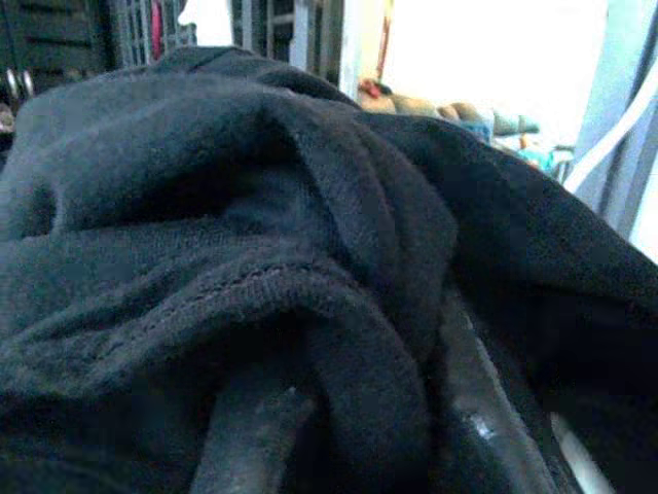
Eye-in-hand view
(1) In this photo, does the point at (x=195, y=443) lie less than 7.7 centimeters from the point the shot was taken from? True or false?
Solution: True.
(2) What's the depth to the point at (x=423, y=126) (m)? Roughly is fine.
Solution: 0.08 meters.
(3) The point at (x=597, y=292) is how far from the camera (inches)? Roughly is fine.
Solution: 3 inches.
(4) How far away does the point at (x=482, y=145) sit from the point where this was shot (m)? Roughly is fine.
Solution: 0.08 meters.
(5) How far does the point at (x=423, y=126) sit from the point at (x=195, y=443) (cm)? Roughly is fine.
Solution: 7 centimeters.
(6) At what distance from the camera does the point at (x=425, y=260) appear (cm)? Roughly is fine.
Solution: 6 centimeters.
